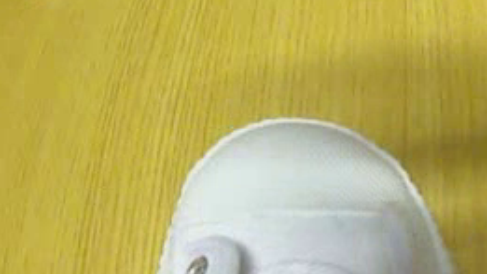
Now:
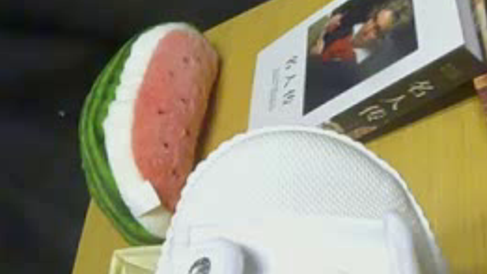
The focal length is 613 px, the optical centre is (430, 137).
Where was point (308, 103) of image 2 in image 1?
out of view
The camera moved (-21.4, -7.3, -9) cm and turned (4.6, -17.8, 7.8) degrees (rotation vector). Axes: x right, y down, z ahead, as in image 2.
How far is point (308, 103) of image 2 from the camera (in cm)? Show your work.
Match in image 1: out of view, so can't triangulate
Estimated depth ≈ 54.1 cm
